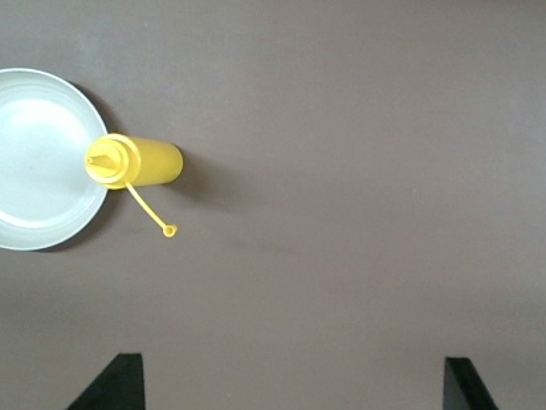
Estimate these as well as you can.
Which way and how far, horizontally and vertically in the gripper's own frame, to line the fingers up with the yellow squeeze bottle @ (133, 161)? Aligning the claw with the yellow squeeze bottle @ (133, 161) in the tool frame takes 6.1 in to the left and 1.8 in up.
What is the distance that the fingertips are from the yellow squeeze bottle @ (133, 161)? The fingertips are 12.5 in from the yellow squeeze bottle @ (133, 161).
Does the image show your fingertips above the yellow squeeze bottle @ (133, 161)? No.
